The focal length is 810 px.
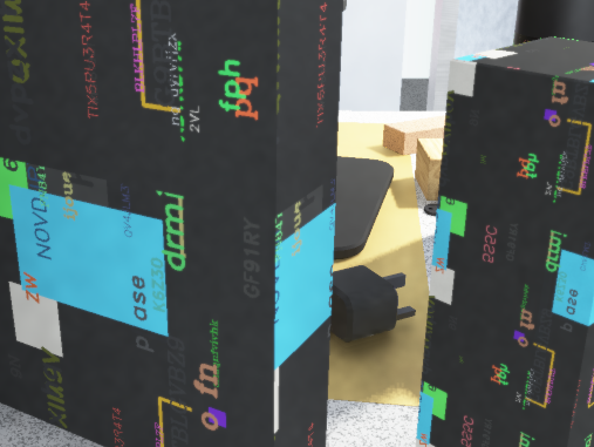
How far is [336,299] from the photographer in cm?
48.3

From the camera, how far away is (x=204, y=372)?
341 mm

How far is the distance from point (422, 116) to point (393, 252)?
15.75 inches

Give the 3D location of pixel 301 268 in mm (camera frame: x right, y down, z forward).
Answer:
(2, 18, 326)

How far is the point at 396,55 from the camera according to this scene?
6.849ft

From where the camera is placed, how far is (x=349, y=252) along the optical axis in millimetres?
598

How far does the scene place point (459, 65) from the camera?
0.999 feet

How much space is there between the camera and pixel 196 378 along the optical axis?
1.129 ft

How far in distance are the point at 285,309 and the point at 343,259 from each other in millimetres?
281

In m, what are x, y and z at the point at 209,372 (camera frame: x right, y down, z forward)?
(-0.037, 0.063, 0.339)

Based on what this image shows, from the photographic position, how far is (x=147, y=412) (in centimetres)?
36.7

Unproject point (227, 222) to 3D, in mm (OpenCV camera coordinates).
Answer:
(-26, 0, 308)

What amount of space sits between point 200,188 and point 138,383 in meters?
0.107

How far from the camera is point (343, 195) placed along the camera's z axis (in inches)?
27.34

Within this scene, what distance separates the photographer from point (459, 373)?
344 mm
